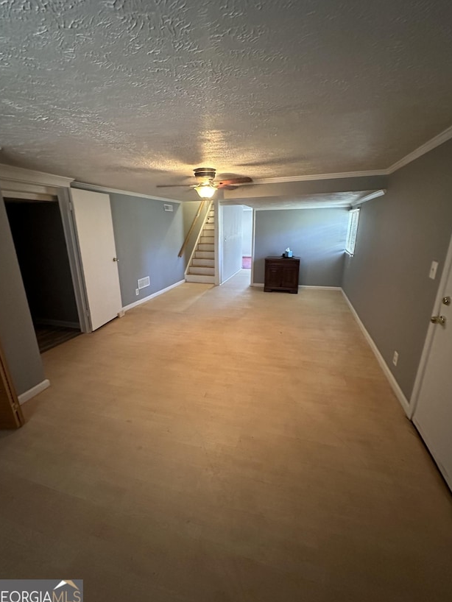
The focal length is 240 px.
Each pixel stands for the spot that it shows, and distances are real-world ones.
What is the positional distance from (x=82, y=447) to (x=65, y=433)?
0.74 ft

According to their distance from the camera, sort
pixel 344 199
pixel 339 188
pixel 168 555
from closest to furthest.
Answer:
1. pixel 168 555
2. pixel 339 188
3. pixel 344 199

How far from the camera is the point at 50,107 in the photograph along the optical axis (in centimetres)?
119

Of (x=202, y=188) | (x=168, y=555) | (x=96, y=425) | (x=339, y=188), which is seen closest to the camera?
(x=168, y=555)

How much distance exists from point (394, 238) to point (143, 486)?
3065 millimetres

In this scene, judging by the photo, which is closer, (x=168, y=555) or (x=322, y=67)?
(x=322, y=67)

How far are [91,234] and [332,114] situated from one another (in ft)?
10.5

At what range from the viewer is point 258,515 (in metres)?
1.35

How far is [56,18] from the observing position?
26.2 inches

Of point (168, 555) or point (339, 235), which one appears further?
point (339, 235)

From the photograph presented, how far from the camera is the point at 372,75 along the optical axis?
959 mm

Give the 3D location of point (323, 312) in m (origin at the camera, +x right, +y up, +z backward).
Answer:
(1.72, -0.19, -4.34)

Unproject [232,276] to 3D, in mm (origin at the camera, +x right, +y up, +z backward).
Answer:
(175, 720, -6977)

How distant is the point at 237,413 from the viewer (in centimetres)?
206

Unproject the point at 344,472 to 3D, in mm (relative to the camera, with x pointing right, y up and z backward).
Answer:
(756, -1085, -1582)

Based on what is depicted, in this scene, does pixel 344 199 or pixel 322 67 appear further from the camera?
pixel 344 199

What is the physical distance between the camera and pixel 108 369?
266 centimetres

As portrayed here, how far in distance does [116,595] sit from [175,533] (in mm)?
300

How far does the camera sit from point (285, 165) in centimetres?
246

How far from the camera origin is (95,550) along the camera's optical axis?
1.20 metres

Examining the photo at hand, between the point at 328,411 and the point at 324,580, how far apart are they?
110 cm

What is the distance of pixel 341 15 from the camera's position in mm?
677

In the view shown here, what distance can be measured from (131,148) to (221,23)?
1377 mm
